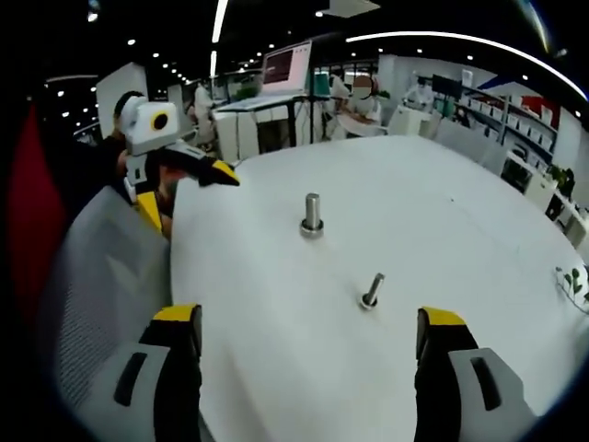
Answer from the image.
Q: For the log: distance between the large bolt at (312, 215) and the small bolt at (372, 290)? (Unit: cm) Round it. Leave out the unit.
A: 13
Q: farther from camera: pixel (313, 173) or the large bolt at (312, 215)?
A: pixel (313, 173)
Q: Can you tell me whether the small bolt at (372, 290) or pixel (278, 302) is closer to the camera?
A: small bolt at (372, 290)
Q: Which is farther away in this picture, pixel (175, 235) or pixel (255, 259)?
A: pixel (175, 235)
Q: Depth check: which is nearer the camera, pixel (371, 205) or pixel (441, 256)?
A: pixel (441, 256)
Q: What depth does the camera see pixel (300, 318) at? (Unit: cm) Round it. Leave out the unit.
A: 20
